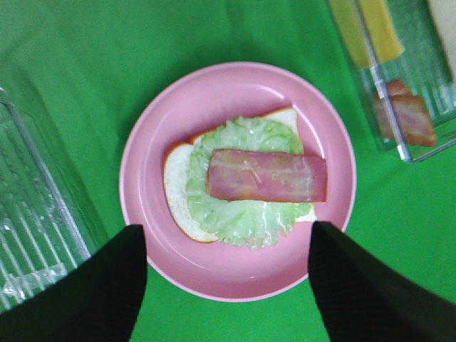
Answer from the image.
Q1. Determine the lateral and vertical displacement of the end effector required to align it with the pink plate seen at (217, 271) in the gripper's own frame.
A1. left: 0.6 cm, down: 15.0 cm

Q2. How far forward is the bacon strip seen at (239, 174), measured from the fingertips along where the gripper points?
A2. 18.1 cm

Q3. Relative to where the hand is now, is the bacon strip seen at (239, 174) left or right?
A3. right

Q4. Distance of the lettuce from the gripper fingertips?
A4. 20.5 cm

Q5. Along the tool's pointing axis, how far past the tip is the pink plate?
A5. 17.3 cm

